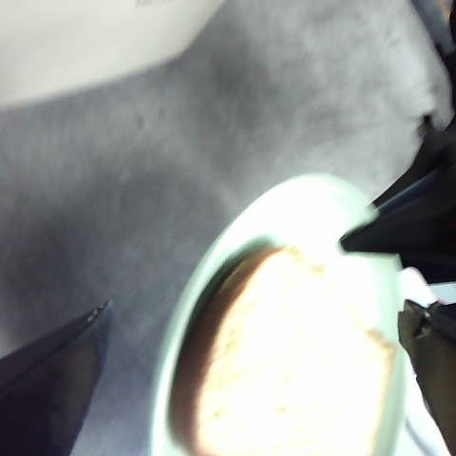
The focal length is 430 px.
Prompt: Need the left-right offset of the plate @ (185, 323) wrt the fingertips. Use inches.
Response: Probably 0.9 inches to the left.

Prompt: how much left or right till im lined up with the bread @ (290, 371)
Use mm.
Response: Looks like 12 millimetres to the right.

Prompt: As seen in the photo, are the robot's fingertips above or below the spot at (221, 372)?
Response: The robot's fingertips appear above the spot at (221, 372) in the photo.

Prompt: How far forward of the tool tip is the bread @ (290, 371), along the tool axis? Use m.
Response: The bread @ (290, 371) is 0.019 metres ahead.

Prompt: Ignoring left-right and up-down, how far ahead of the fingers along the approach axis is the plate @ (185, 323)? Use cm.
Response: 0.8 centimetres forward.

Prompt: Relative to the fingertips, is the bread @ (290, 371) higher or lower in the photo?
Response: In the photo, the bread @ (290, 371) appears lower than the fingertips.

